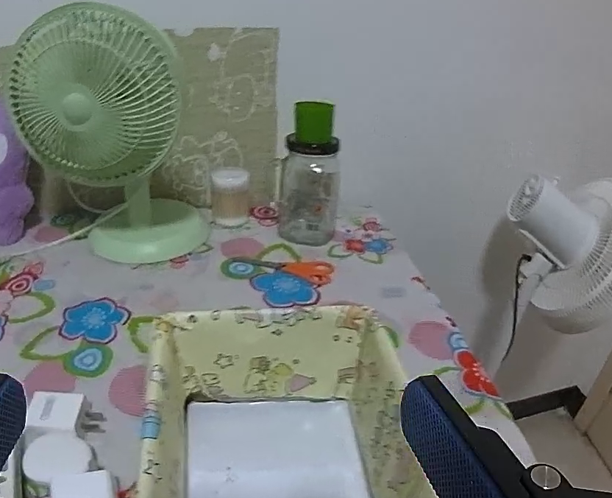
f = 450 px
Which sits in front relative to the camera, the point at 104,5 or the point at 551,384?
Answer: the point at 104,5
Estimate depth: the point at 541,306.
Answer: 72.2cm
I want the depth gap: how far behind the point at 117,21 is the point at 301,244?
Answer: 23.8cm
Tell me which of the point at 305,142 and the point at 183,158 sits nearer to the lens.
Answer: the point at 305,142
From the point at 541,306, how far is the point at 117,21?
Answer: 76.4cm
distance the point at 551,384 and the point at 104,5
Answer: 144.0cm
